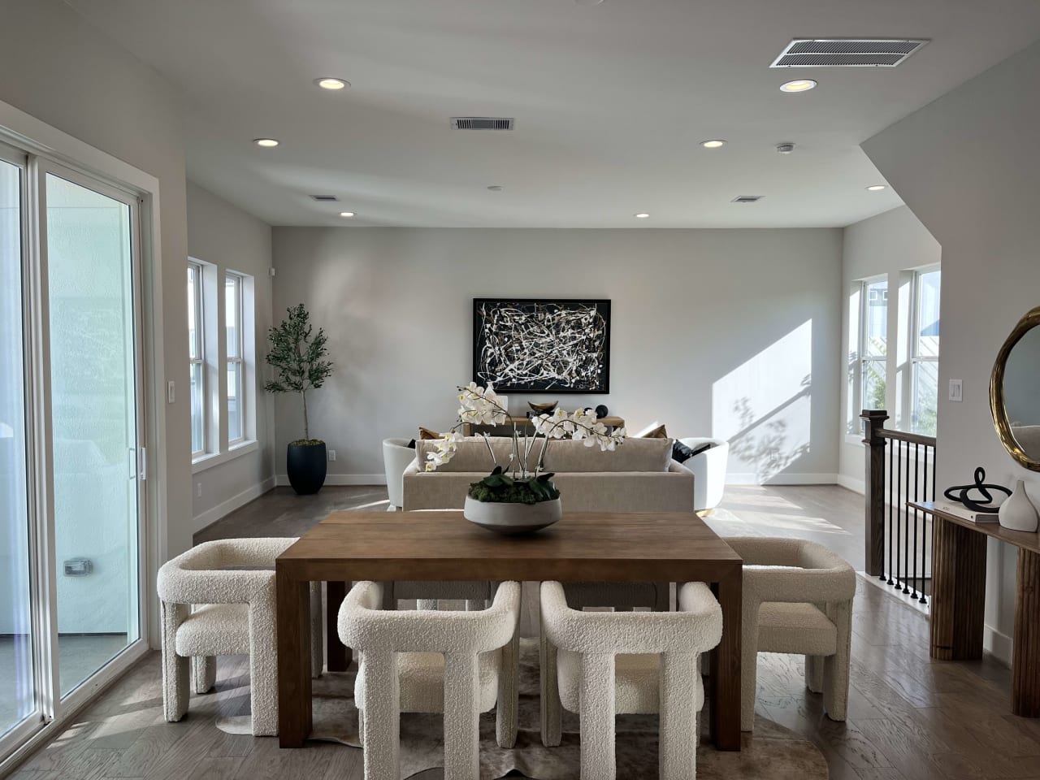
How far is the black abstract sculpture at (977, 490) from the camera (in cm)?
315.0
